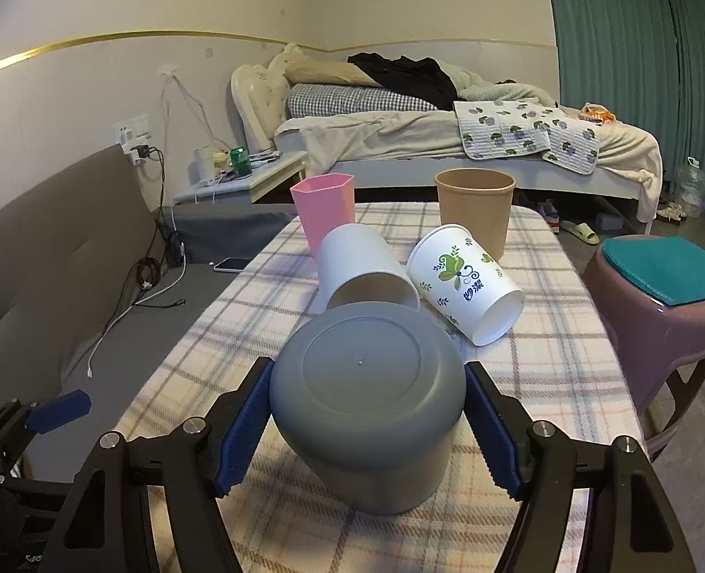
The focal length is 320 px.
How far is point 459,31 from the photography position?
189.7 centimetres

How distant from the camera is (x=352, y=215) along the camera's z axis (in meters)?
0.335

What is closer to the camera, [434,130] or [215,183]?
[215,183]

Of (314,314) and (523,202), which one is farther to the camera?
(523,202)

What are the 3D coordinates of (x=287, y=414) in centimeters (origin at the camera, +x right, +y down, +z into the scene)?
(-2.1, 4.1, 9.4)

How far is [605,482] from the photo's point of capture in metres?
0.051

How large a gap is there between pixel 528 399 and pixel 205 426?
7.42 inches

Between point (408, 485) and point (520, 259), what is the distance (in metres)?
0.289

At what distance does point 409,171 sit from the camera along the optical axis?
1290 millimetres

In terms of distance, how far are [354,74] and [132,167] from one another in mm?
1196

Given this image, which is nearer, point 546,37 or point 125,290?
point 125,290

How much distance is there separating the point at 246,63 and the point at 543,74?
93.16 inches

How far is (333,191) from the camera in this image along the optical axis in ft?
0.994

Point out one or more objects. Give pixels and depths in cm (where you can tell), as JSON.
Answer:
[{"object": "white cup", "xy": [362, 270], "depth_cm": 20.9}, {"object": "purple stool", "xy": [677, 325]}, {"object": "brown cup", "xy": [475, 210], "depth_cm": 28.2}, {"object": "printed paper cup", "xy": [465, 285], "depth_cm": 20.9}, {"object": "grey cup", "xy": [370, 407], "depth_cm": 8.8}, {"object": "pink cup", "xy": [325, 210], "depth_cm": 31.5}]

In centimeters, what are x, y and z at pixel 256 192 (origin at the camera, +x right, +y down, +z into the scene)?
(-33.4, -32.1, 101.6)

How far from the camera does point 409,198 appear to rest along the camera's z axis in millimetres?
1398

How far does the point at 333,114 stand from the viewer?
1403mm

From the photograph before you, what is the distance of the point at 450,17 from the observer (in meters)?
1.837
